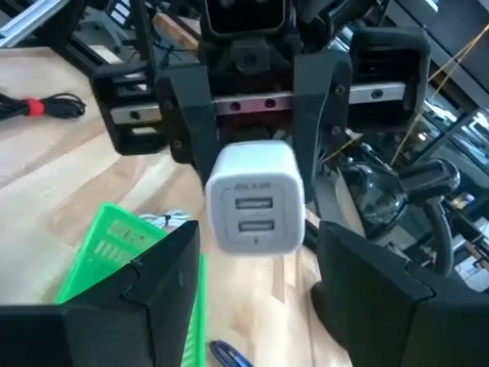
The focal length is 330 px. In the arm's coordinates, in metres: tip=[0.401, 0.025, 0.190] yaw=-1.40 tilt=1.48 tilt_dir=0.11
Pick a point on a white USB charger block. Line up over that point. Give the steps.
White USB charger block: at (254, 187)
Spot straight below the gripper: (265, 237)
Error right in the picture ≈ -0.014 m
Error up in the picture ≈ 0.002 m
Picture right, in the arm's axes = (cos(yaw), sin(yaw)) = (cos(-1.40), sin(-1.40)) = (0.170, -0.985)
Picture up, in the arm's axes = (-sin(yaw), cos(yaw)) = (0.985, 0.170)
Move = error right * picture right + error up * picture up = -0.014 * (0.170, -0.985) + 0.002 * (0.985, 0.170) = (0.000, 0.014) m
New position = tip + move = (0.401, 0.025) + (0.000, 0.014) = (0.401, 0.039) m
Length of the move = sqrt(0.000^2 + 0.014^2) = 0.014 m
Lined up to begin with (within 0.02 m)? 0.014 < 0.02, so yes
